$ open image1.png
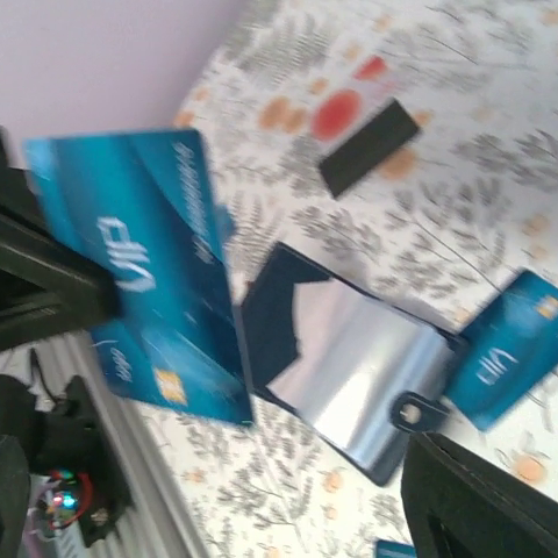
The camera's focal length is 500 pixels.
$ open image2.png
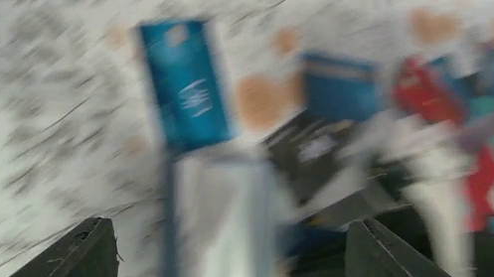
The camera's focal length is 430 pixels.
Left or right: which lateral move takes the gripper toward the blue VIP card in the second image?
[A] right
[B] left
[A]
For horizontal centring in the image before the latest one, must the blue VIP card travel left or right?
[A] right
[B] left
[A]
